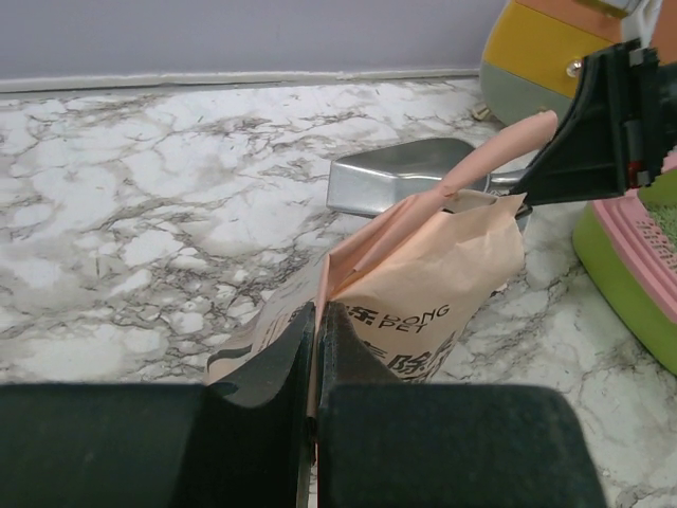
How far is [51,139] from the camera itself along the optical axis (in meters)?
0.48

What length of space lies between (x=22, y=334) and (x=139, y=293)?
9.8 cm

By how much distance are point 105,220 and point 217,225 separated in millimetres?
115

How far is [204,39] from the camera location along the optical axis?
1.845ft

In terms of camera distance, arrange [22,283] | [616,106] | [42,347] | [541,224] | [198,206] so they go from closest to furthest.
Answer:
[616,106], [42,347], [22,283], [198,206], [541,224]

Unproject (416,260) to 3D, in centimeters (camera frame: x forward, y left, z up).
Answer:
(16.0, -2.9, 0.0)

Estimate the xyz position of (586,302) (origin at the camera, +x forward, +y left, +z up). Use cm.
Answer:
(49.9, -29.6, -5.1)

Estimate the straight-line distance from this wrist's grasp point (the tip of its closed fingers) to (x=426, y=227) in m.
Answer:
0.05

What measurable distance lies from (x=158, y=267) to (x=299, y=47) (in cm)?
40.0

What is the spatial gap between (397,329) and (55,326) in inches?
13.47

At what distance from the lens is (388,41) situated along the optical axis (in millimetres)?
654

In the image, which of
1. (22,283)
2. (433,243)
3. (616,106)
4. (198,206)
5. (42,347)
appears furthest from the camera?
(198,206)

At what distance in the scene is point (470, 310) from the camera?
0.19 meters

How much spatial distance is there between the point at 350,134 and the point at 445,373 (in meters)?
0.34

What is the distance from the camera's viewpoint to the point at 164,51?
0.56 meters

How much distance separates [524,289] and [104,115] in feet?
1.83

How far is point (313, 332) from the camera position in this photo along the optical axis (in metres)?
0.11

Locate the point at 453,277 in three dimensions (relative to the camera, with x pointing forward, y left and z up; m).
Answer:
(0.174, -0.047, -0.008)

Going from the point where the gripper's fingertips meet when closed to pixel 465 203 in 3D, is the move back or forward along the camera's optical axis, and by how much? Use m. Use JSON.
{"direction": "forward", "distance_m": 0.030}

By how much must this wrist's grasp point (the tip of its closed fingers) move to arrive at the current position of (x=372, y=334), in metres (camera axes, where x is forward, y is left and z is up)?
(0.024, -0.020, -0.013)

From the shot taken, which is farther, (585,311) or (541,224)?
(541,224)

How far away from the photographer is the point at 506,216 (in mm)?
191

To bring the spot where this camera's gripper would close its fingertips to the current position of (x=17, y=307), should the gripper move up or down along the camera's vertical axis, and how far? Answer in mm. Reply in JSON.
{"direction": "down", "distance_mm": 25}

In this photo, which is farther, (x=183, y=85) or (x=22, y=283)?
(x=183, y=85)

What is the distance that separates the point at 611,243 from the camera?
17.84 inches

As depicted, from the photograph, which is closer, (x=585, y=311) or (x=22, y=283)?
(x=22, y=283)

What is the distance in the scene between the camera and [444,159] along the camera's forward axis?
37.0 cm
